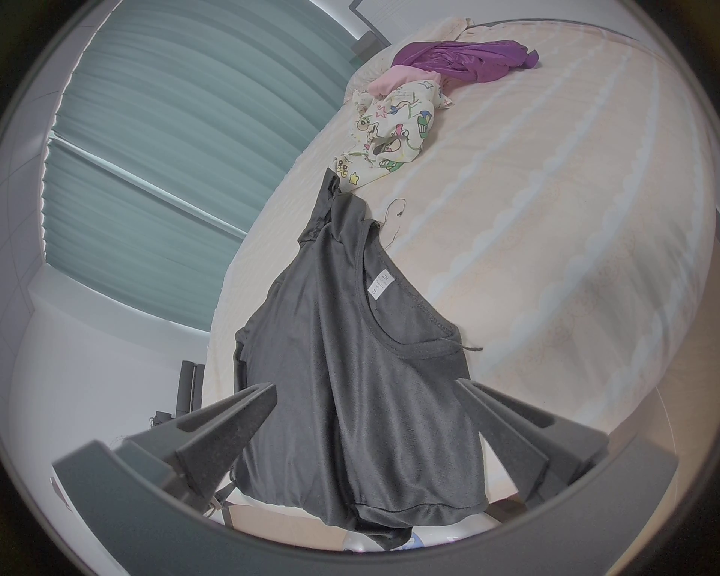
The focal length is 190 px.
(1) Checking: how far is point (402, 114) from my camera right now?
Options: 362 mm | 951 mm | 223 mm | 586 mm
Solution: 223 mm
(2) Checking: how far is point (397, 235) from my camera right now?
Options: 395 mm | 683 mm | 132 mm | 228 mm
Solution: 228 mm
(3) Checking: how far is point (460, 337) from my camera right now?
Options: 138 mm | 290 mm | 65 mm | 610 mm
Solution: 138 mm
(4) Checking: how far is point (219, 155) from my camera right now?
Options: 1058 mm | 576 mm
Solution: 1058 mm
(5) Checking: how far is point (460, 182) from my camera right now?
Options: 122 mm | 188 mm
Solution: 188 mm
(6) Checking: how far is point (433, 224) from my camera right now?
Options: 196 mm | 365 mm
Solution: 196 mm
(7) Measure point (219, 155) to point (433, 224), straight line.
Options: 3182 mm | 1675 mm | 6044 mm
Solution: 1675 mm
(8) How far away does point (376, 282) sit from the point where this was shot?
Options: 124 mm | 219 mm
Solution: 219 mm
